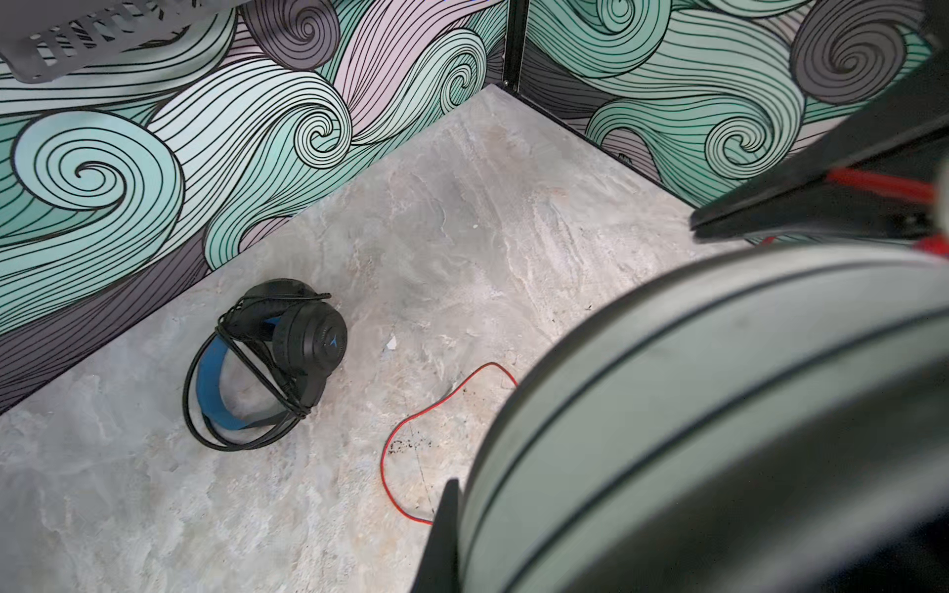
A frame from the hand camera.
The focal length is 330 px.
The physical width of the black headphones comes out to 176 millimeters.
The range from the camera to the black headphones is 426 millimeters.
